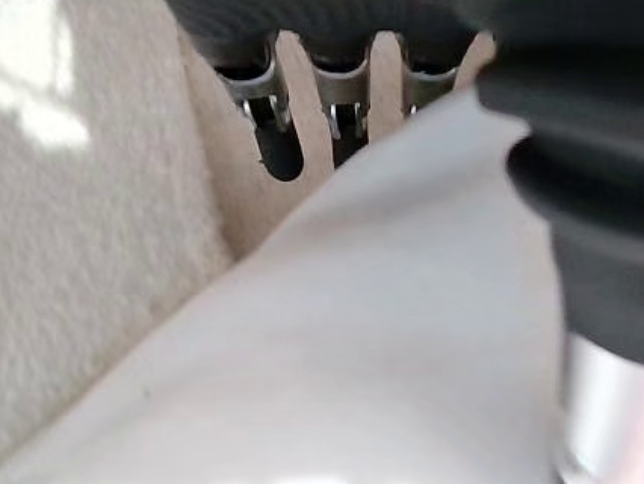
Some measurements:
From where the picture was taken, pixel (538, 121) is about 7.4 centimetres away.
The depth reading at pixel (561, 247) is 8.0 centimetres.
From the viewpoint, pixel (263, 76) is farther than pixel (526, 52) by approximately 5.9 centimetres.
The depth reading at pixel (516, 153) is 8.4 centimetres.
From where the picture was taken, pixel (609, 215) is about 7.1 centimetres away.
